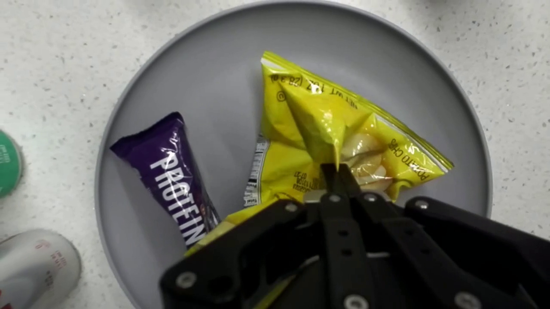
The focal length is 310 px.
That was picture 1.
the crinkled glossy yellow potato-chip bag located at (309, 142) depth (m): 0.171
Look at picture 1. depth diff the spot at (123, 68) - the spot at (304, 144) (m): 0.040
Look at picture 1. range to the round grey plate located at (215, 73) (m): 0.210
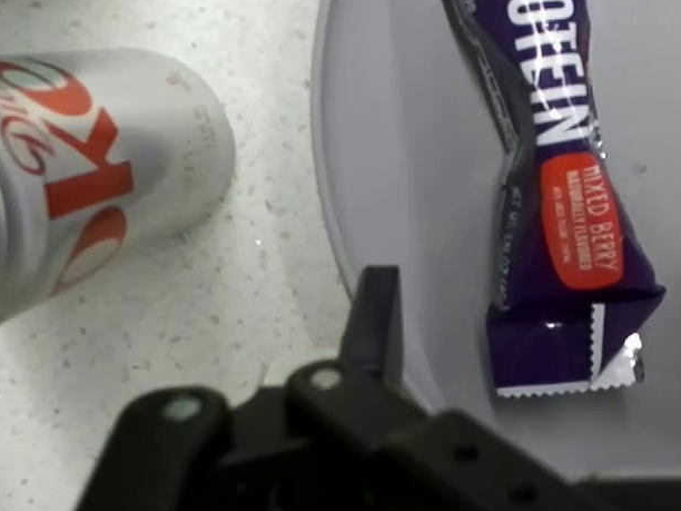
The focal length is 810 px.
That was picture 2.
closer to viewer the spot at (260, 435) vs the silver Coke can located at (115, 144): spot at (260, 435)
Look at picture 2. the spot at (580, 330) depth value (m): 0.210
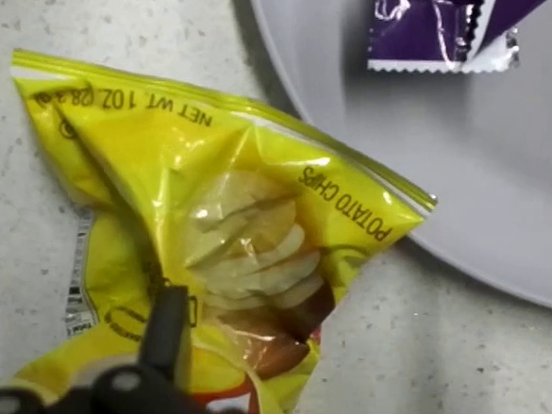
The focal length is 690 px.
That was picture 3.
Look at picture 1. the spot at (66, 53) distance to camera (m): 0.213
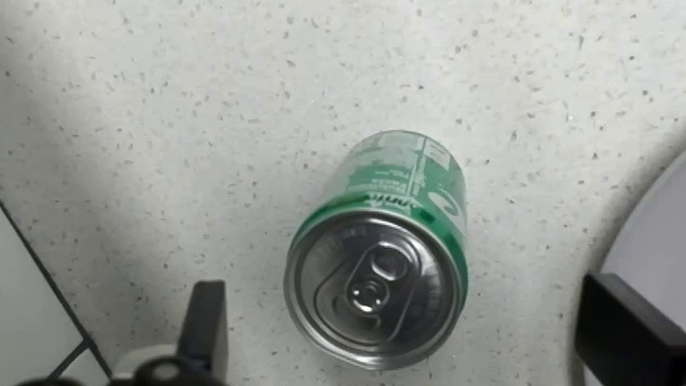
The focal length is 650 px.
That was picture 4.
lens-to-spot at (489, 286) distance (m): 0.305
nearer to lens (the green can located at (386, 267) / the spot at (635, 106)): green can located at (386, 267)
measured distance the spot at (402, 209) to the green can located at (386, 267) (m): 0.018
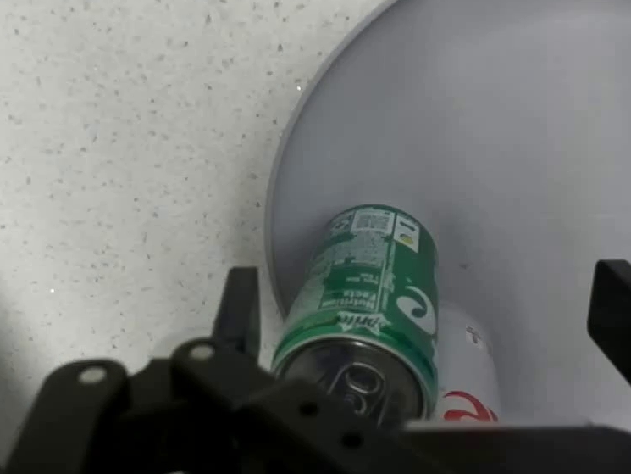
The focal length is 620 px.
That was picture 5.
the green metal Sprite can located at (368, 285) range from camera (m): 0.218
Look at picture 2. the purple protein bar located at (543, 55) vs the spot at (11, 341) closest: purple protein bar located at (543, 55)
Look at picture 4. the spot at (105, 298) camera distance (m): 0.344
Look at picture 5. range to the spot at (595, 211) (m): 0.269
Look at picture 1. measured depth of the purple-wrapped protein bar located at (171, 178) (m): 0.197
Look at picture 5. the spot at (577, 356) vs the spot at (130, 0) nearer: spot at (130, 0)
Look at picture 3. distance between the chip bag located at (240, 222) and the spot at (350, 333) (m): 0.068
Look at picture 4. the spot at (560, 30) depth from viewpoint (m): 0.266
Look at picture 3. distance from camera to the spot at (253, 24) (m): 0.226
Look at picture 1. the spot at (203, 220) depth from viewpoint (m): 0.199
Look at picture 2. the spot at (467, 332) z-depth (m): 0.243
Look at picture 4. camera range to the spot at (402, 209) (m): 0.194
